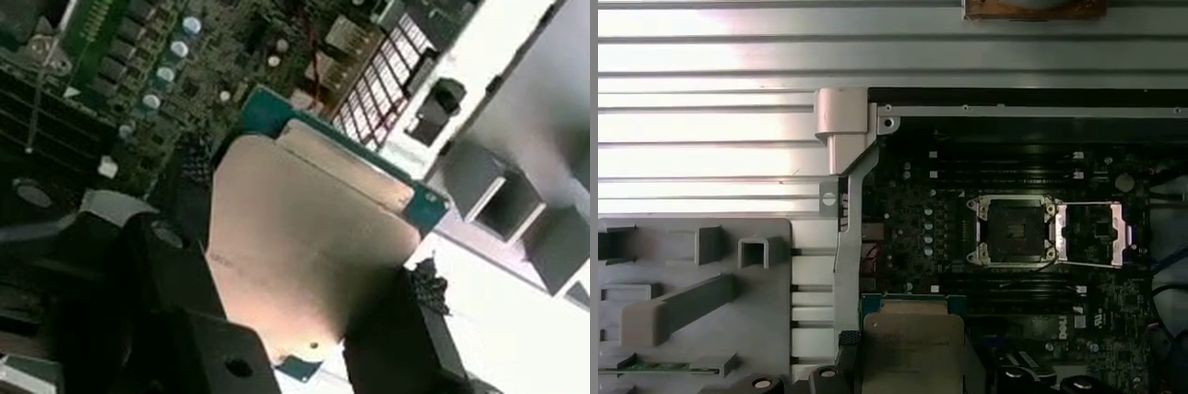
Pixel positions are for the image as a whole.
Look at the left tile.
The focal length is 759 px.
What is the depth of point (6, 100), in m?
0.365
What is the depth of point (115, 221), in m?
0.119
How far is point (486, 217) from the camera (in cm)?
38.2
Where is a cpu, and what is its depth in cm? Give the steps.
Position in the image: (310, 233)
Opposite edges: (217, 165), (372, 294)
Size in pixels = √((372 − 217)² + (294 − 165)²) = 202 px
Actual size ≈ 4.0 cm
Distance = focal length × actual size ÷ size in pixels = 759 × 4.0 ÷ 202 = 15.0 cm
